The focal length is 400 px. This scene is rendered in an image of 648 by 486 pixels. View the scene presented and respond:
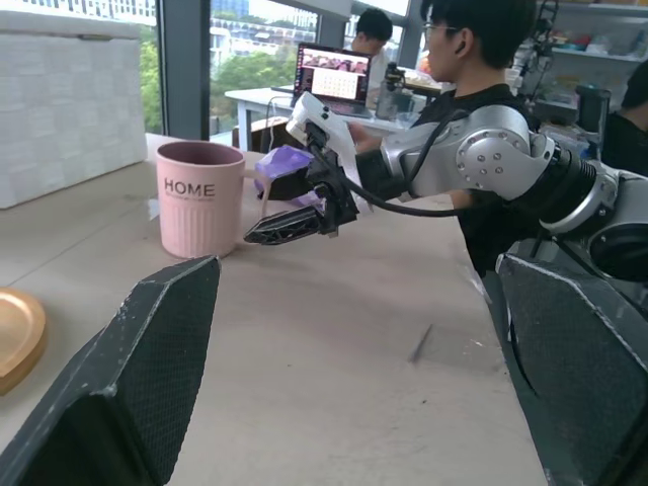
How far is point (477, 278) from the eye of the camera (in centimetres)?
41.3

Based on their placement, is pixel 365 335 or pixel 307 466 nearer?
pixel 307 466

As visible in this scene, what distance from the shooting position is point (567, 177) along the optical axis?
12.37 inches

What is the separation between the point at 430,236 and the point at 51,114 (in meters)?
0.470

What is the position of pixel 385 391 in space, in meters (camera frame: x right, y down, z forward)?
(0.041, 0.099, 0.268)

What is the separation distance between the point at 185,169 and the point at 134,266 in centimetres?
10.2

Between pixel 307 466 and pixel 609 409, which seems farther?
pixel 307 466

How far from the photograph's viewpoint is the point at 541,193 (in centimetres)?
32.3

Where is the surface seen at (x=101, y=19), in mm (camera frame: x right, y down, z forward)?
(-272, -275, 481)

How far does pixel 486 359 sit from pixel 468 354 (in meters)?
0.014

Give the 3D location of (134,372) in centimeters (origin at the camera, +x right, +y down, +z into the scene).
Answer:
(-2.9, 1.9, 6.0)

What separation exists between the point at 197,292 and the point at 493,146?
0.283 meters

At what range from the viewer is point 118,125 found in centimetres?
54.8

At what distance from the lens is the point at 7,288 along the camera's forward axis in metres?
0.284

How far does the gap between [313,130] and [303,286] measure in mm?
136

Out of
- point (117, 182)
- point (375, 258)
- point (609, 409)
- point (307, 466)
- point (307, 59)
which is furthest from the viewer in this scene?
point (307, 59)

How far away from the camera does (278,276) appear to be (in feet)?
1.212

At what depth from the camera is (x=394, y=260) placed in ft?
1.404

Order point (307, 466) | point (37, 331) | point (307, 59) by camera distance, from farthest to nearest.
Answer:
point (307, 59) > point (37, 331) > point (307, 466)

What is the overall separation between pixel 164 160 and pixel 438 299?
27.3 centimetres

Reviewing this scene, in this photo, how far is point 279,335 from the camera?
30.1cm

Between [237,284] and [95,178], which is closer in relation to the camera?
[237,284]

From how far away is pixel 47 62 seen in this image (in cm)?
43.6
